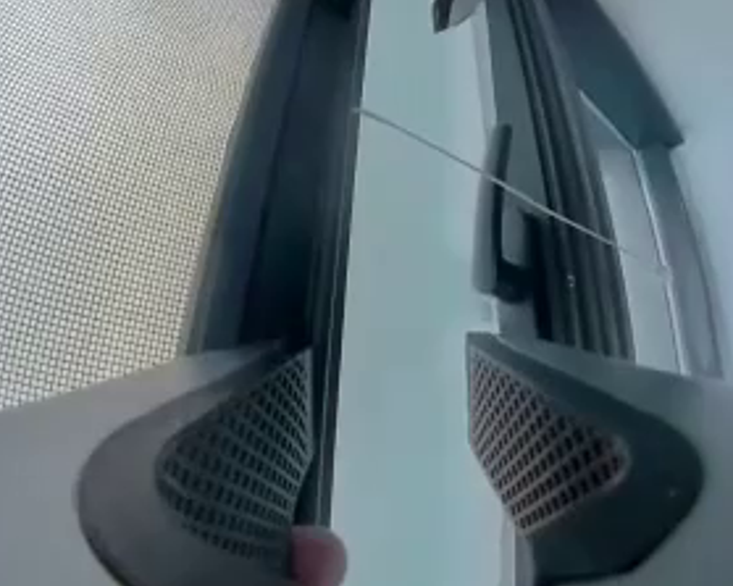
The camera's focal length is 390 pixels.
How far back from the lens is the spot at (285, 211)?
1) 3.0 in 2) 4.9 in
2) 4.9 in

How far does the camera sit from the spot at (208, 311)?
1) 4.6 in 2) 2.5 in
1) 4.6 in

How far from the camera would you say the spot at (671, 274) is?
1) 29.0 in 2) 20.7 in
1) 29.0 in

How much distance lies between the spot at (208, 311) and the spot at (248, 140), point to point?
1) 1.6 in 2) 2.2 in 3) 3.1 in 4) 4.3 in
2) 2.2 in

Give the depth of the spot at (542, 30) relative to the camera.
1) 6.1 in 2) 26.4 in 3) 12.7 in
3) 12.7 in

Report the depth value at the spot at (655, 321).
1) 16.2 in 2) 27.1 in
2) 27.1 in

does the spot at (248, 140) sit further than 2.7 in away from the lens
1) No 2) Yes
2) Yes

